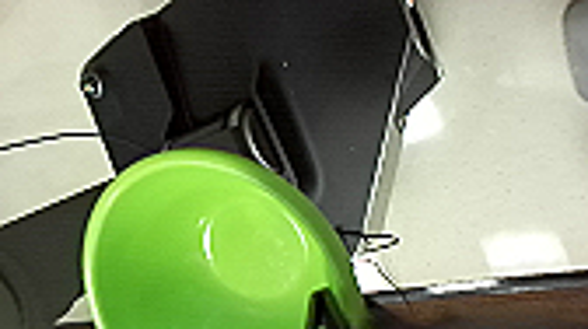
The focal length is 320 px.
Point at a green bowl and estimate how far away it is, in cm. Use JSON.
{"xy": [211, 246], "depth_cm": 17.9}
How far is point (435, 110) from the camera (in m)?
0.71
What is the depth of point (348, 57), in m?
0.45
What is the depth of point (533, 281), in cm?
73.1
